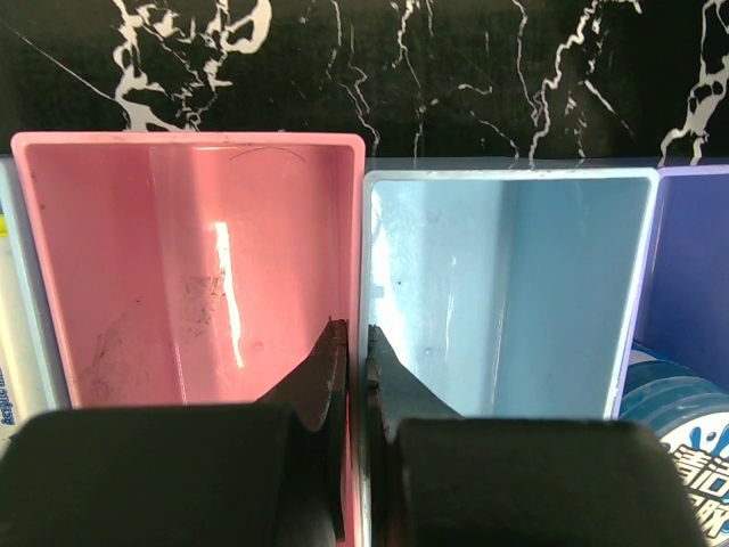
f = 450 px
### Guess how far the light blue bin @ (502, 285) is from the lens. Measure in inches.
7.3 in.

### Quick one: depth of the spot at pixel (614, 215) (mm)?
121 mm.

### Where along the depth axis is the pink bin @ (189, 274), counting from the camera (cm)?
16.8 cm.

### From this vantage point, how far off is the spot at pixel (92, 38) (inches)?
5.8 in.

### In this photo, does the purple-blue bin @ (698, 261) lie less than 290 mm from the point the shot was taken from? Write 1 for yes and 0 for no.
1

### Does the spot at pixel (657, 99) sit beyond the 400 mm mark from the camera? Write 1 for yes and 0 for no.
0

